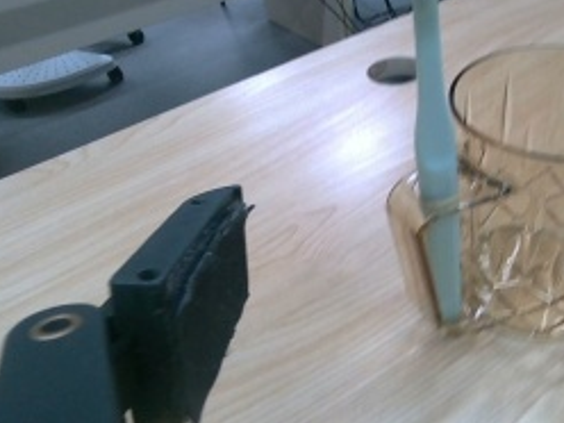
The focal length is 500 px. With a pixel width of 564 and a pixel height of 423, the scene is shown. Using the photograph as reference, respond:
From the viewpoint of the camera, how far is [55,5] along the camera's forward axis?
52.01 inches

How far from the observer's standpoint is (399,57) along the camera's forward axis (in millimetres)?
417

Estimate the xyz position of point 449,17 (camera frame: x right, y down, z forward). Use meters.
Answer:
(0.165, -0.193, 0.463)

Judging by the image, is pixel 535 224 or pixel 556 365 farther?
pixel 556 365

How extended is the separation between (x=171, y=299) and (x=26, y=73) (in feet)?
6.966

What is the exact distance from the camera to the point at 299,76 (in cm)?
42.7

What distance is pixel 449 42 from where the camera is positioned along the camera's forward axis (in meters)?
0.424

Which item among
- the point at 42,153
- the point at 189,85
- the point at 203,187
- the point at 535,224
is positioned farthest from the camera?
the point at 189,85

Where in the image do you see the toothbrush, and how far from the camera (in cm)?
(437, 144), 14.0 cm

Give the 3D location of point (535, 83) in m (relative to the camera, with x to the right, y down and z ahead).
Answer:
(0.106, -0.054, 0.191)

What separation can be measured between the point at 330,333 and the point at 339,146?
148mm

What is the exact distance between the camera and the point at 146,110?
5.822 feet

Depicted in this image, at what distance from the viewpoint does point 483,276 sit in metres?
0.185

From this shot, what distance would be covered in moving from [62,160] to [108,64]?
171.5 centimetres

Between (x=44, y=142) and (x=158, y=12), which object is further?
(x=44, y=142)

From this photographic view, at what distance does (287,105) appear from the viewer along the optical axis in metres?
0.393

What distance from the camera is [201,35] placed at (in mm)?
2217

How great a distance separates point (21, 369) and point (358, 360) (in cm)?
17.3
